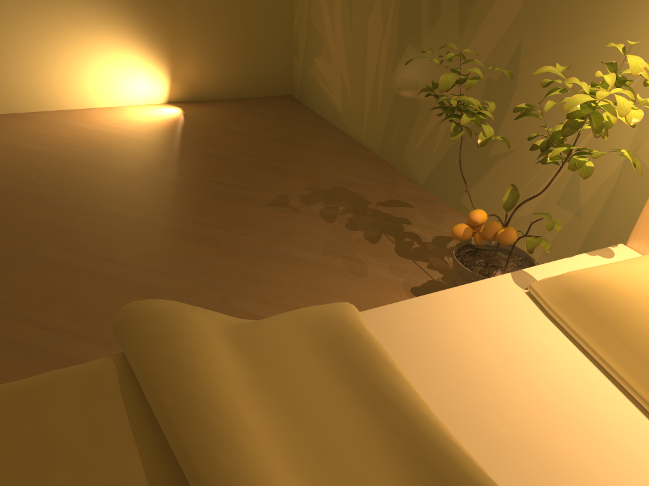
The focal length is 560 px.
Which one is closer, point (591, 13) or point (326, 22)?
point (591, 13)

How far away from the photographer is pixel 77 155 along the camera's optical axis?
284 centimetres

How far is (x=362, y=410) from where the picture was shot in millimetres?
962

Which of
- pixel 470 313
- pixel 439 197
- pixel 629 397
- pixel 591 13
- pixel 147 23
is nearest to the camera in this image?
pixel 629 397

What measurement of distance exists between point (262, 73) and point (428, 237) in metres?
2.07

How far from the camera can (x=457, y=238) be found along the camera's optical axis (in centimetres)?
177

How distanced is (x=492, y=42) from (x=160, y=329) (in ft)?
6.05

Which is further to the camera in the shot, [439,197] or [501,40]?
[439,197]

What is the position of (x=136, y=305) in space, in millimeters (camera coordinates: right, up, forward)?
(-375, -126, 1120)

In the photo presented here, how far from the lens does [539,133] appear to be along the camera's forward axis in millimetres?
2124

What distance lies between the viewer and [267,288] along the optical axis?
198cm

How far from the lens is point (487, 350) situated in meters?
1.19

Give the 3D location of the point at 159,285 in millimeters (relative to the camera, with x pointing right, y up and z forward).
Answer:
(-572, -146, 1947)

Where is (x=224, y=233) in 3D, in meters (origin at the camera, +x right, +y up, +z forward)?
(-0.41, 0.04, 2.29)

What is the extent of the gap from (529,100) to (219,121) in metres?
1.94

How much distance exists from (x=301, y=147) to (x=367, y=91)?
1.58 feet

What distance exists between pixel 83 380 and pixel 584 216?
1.74 meters

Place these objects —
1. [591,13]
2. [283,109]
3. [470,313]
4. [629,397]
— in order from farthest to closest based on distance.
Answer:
1. [283,109]
2. [591,13]
3. [470,313]
4. [629,397]

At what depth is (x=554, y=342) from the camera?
1.23 meters

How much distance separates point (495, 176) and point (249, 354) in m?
1.64

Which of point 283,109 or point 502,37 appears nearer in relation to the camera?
point 502,37

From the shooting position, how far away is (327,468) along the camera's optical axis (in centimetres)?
86

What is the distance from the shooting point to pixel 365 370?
1.02m
